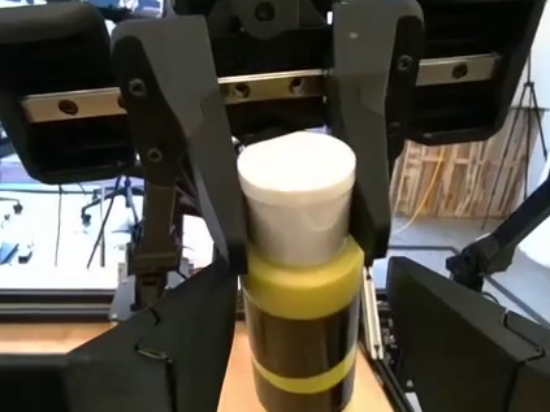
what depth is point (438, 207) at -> About 381.0 cm.
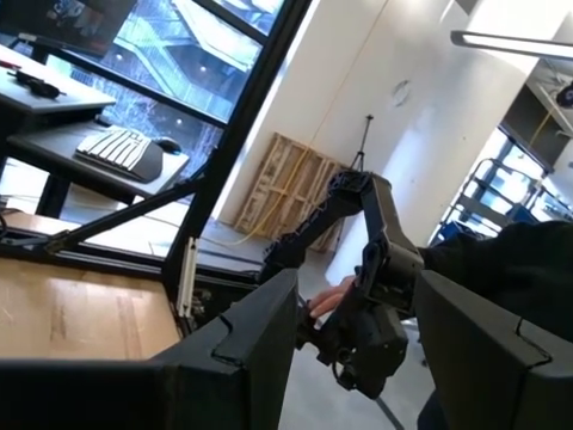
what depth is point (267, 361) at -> About 7.2 cm.
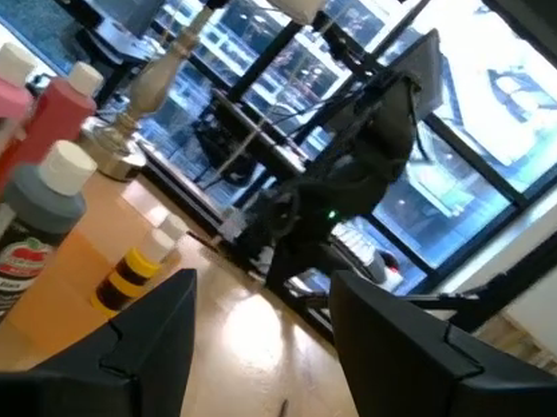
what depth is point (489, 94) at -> About 350.7 cm.
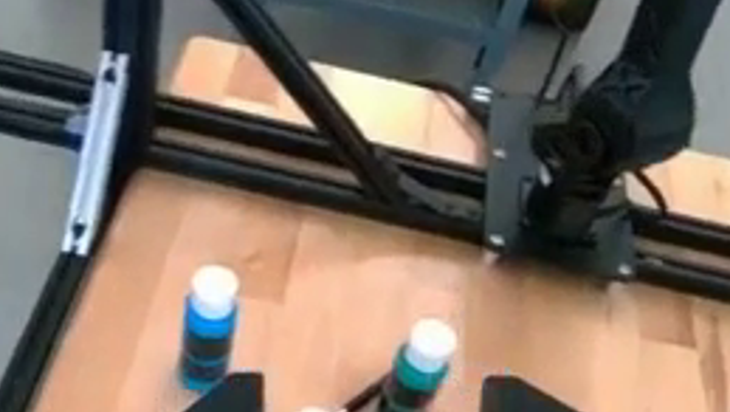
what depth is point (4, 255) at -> About 169.4 cm.
